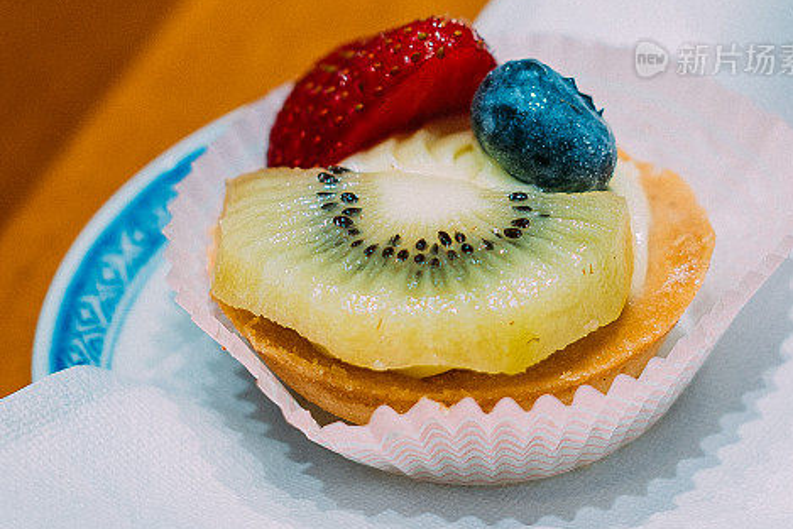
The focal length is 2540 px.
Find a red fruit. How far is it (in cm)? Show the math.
Position in the image: (377, 90)
Endpoints: (269, 144), (482, 41)
Apparent size = √((482 − 269)² + (144 − 41)²) = 237 px
Physical size ≈ 2.6 cm
Distance from the camera = focal length × physical size ÷ apparent size = 2540 × 2.6 ÷ 237 = 27.9 cm
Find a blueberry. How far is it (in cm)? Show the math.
Position in the image: (543, 127)
Endpoints: (482, 81), (609, 179)
Apparent size = √((609 − 482)² + (179 − 81)²) = 160 px
Physical size ≈ 1.7 cm
Distance from the camera = focal length × physical size ÷ apparent size = 2540 × 1.7 ÷ 160 = 27.0 cm
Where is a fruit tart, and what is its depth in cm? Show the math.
Position in the image: (452, 234)
Endpoints: (218, 220), (712, 247)
Apparent size = √((712 − 218)² + (247 − 220)²) = 495 px
Physical size ≈ 5.2 cm
Distance from the camera = focal length × physical size ÷ apparent size = 2540 × 5.2 ÷ 495 = 26.7 cm
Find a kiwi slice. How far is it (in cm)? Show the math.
Position in the image: (423, 266)
Endpoints: (217, 249), (629, 279)
Apparent size = √((629 − 217)² + (279 − 249)²) = 413 px
Physical size ≈ 4.2 cm
Distance from the camera = focal length × physical size ÷ apparent size = 2540 × 4.2 ÷ 413 = 25.8 cm
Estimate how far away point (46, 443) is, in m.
0.254
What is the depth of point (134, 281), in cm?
28.8
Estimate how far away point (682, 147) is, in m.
0.303
